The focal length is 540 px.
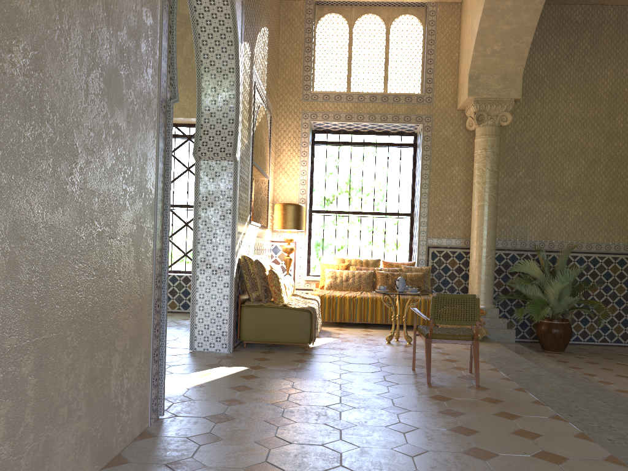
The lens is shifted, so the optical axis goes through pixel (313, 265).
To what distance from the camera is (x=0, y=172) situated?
2725mm

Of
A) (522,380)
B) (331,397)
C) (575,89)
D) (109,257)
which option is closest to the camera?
(109,257)

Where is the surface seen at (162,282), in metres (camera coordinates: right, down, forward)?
(-1.48, 0.16, 5.30)

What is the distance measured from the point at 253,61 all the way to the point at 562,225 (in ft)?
27.8

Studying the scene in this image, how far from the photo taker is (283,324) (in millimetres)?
9136

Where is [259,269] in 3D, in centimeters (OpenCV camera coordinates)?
(-94, 6, 933)

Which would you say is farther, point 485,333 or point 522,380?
point 485,333

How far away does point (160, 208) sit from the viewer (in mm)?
5162

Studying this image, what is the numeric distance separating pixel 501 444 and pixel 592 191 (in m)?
10.5

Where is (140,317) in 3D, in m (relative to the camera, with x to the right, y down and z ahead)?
(-1.52, 0.45, 4.76)

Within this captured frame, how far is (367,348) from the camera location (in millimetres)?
9717

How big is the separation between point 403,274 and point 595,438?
7874 millimetres

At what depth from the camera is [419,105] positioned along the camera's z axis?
13516mm

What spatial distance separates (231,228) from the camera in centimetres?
875

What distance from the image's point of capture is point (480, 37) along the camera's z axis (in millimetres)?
11758

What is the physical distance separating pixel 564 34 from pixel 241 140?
922cm

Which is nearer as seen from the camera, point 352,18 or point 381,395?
point 381,395

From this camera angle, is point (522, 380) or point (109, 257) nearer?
point (109, 257)

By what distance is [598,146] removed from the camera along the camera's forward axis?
13.3m

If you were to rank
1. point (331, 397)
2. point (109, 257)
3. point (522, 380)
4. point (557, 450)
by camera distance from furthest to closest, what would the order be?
point (522, 380) → point (331, 397) → point (557, 450) → point (109, 257)

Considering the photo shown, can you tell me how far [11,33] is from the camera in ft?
9.10

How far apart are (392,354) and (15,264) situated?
7119 millimetres

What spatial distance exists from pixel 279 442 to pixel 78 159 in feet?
9.36
